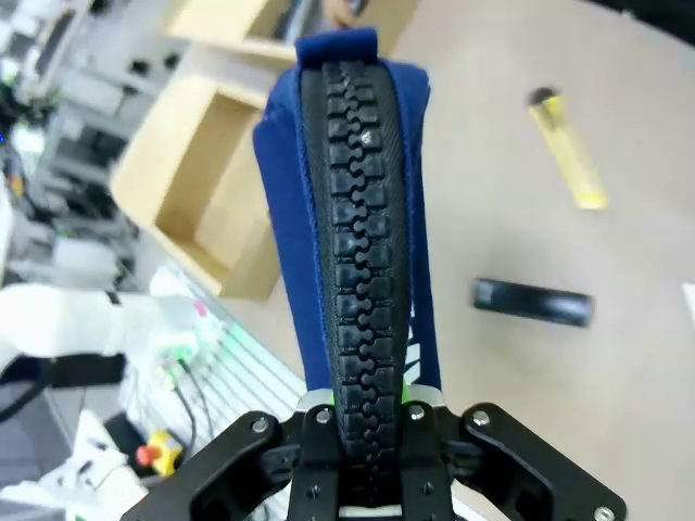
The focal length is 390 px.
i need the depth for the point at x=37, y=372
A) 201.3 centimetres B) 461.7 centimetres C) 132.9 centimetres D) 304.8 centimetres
A
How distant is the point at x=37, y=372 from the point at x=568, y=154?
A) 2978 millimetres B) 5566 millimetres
A
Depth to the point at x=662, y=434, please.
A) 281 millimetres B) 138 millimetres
A
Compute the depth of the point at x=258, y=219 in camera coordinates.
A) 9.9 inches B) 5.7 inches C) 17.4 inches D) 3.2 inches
C
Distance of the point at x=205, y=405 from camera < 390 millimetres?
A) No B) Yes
A
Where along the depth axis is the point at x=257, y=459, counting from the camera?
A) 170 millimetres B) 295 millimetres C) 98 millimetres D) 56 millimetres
C
